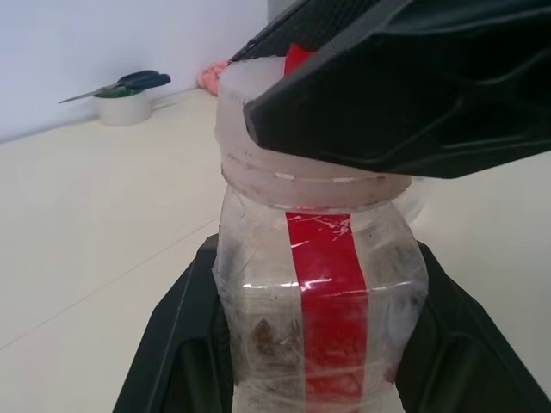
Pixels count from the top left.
The image puts the spot at (294, 212) at a depth of 0.064 m.
In the real scene, the spot at (369, 344) and the spot at (431, 385) are separated by 0.013 m, point to point.
The distance separating the spot at (339, 280) and the spot at (470, 312) is roughly 0.025 m.
Looking through the camera, the spot at (470, 312) is about 0.060 m away.
The distance from the camera to the spot at (339, 280) is 0.058 m.
The camera sees the spot at (431, 385) at a depth of 0.061 m.
A string stretched from the spot at (294, 212) to the spot at (272, 385) would measure 0.035 m.
The z-distance from the camera to the spot at (369, 344) is 0.062 m.
